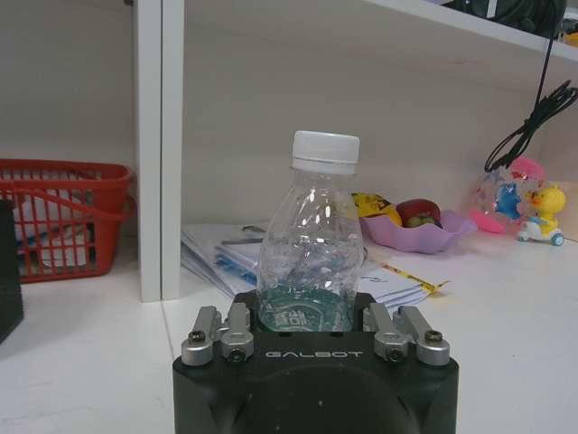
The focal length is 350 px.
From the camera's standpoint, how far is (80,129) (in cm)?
50.5

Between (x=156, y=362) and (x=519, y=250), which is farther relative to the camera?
(x=519, y=250)

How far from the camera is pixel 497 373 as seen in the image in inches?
11.65

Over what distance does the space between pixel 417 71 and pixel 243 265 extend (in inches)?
22.38

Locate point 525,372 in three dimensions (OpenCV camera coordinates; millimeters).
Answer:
(208, 132, 301)

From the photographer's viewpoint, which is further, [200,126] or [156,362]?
[200,126]

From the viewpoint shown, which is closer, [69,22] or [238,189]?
[69,22]

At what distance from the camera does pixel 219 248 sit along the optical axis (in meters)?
0.44

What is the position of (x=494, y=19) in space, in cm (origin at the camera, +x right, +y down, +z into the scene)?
(30.3, -28.9, 50.4)

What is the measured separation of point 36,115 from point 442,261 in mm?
640

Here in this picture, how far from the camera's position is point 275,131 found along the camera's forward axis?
24.62 inches

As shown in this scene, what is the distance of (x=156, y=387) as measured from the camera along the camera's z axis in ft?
0.81

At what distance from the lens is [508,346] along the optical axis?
33.9cm

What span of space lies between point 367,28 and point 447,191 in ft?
1.62

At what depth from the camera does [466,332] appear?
0.36 metres

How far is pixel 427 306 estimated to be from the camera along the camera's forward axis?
1.334ft

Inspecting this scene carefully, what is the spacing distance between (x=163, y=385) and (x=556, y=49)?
26.21 inches
